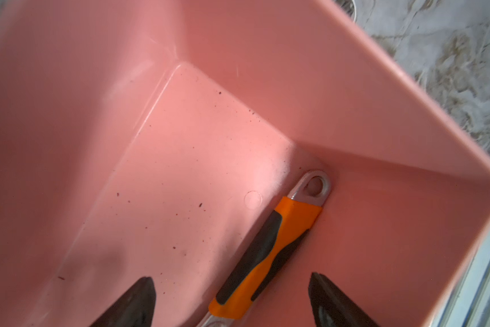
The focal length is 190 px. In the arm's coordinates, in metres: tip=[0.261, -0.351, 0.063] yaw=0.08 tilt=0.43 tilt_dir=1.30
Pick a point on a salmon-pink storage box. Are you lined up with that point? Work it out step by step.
Salmon-pink storage box: at (149, 115)
Spot straight below the gripper: (223, 245)
Offset right in the image ~ -0.047 m
Offset up in the image ~ 0.085 m
Image right, in the arm's axes = (cos(yaw), sin(yaw)) = (cos(0.08), sin(0.08)) = (0.997, 0.080)
Image up, in the arm's axes = (-sin(yaw), cos(yaw)) = (-0.080, 0.997)
Move = offset right * image right + offset up * image up = -0.047 * (0.997, 0.080) + 0.085 * (-0.080, 0.997) = (-0.054, 0.081) m
Goal = tip + move = (0.261, -0.351) + (-0.054, 0.081) = (0.207, -0.270) m
Length of the move = sqrt((-0.054)**2 + 0.081**2) = 0.097 m
Lined up (within 0.02 m)? 0.097 >= 0.02, so no
